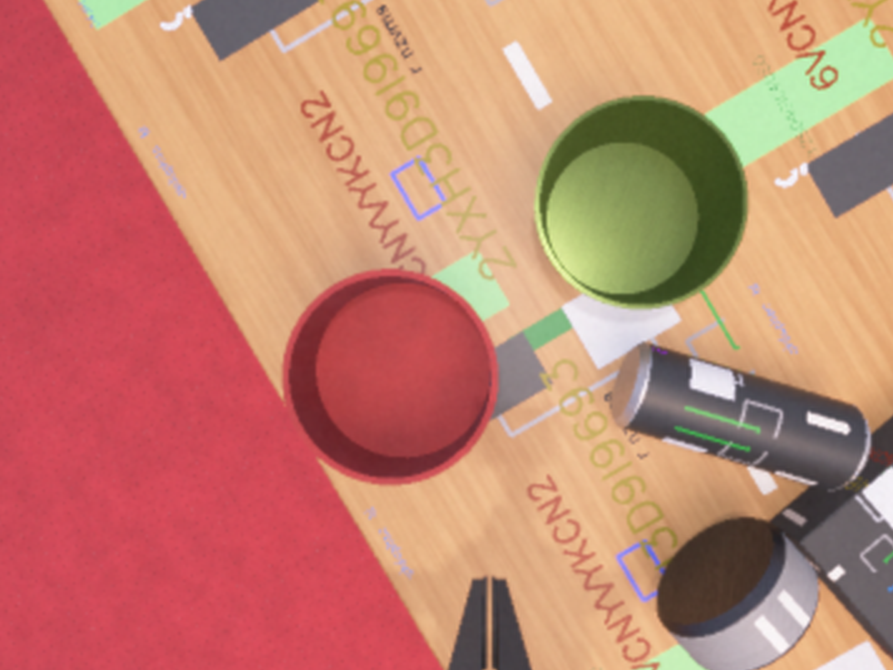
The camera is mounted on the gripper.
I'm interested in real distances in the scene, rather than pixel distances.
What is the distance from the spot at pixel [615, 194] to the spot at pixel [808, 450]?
Around 18.3 centimetres
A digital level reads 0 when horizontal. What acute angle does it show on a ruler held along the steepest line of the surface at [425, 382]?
Around 0 deg
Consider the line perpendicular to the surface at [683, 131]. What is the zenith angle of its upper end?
Around 80 deg
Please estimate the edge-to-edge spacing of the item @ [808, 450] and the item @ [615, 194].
Around 2.2 centimetres
